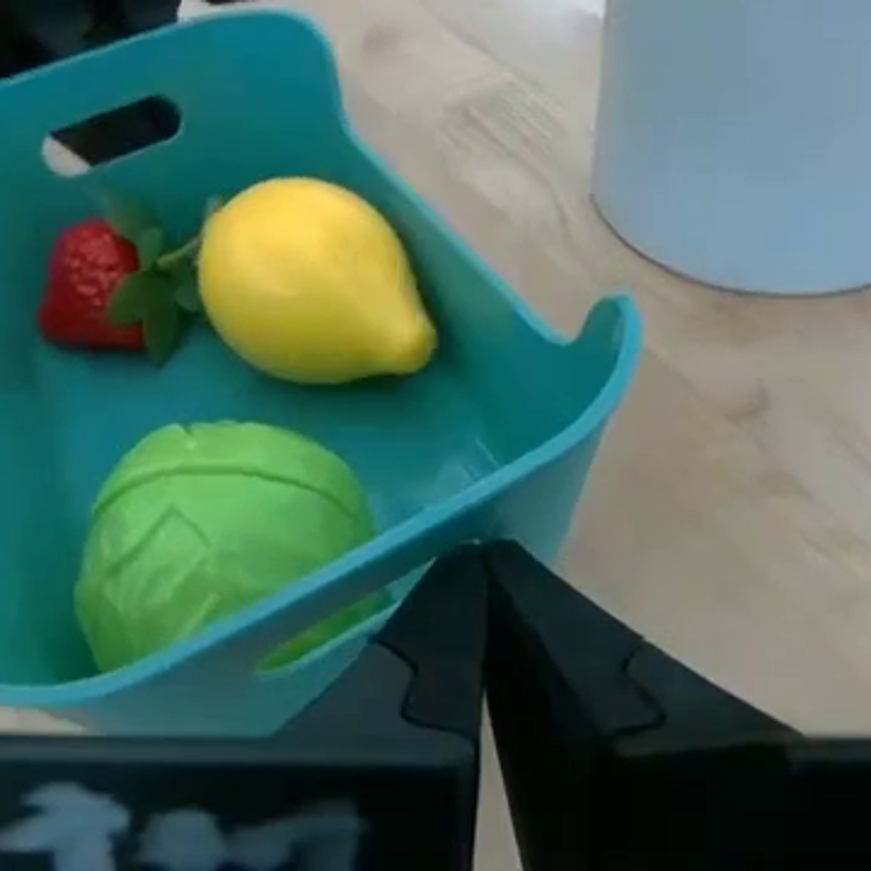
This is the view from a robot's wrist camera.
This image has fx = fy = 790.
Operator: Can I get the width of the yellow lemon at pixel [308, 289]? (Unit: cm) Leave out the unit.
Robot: 4.6
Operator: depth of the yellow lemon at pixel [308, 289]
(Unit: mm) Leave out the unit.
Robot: 157
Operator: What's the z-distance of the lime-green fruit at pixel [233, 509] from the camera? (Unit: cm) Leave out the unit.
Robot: 12.0
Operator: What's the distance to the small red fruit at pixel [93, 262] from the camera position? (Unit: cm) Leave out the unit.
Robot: 18.9
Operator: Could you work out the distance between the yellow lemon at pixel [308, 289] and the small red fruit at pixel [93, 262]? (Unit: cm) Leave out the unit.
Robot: 6.5
